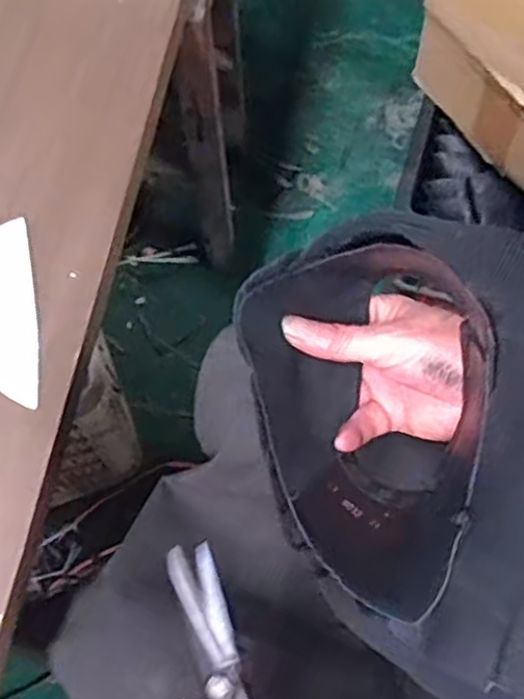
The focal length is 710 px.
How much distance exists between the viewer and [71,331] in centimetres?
52.6

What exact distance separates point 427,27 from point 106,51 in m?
0.37

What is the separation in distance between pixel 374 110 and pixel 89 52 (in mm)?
726

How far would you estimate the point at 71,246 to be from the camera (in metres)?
0.56

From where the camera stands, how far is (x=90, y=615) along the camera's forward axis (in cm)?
48.9

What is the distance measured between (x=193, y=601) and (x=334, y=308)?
16.4cm

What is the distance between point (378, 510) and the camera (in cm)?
37.1

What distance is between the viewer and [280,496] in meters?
0.34

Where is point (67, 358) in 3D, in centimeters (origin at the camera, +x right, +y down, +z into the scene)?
(-14.1, 0.8, 51.5)

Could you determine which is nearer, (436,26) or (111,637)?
(111,637)

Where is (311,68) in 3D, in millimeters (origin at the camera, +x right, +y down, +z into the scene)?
(87, -492, 1306)

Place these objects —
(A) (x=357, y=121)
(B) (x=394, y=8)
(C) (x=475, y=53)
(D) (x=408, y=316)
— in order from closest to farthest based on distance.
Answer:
(D) (x=408, y=316) < (C) (x=475, y=53) < (A) (x=357, y=121) < (B) (x=394, y=8)

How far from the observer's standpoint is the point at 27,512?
1.569 feet

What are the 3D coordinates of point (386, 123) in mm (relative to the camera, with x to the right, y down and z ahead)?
(210, -378, 1243)

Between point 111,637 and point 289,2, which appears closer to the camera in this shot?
point 111,637

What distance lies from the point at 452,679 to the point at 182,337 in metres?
0.84

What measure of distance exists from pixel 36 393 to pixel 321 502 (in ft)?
0.79

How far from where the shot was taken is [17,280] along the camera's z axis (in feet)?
1.77

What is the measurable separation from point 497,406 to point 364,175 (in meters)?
0.94

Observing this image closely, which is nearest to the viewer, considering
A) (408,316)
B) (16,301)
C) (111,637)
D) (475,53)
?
(408,316)

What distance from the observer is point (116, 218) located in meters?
0.56

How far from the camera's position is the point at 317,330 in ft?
1.21
